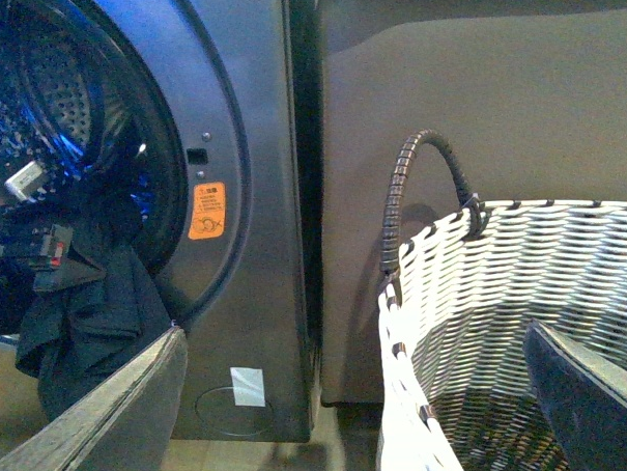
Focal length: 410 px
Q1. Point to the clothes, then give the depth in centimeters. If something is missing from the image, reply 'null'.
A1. <83, 310>, 43.4 cm

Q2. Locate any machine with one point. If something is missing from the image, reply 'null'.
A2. <248, 194>

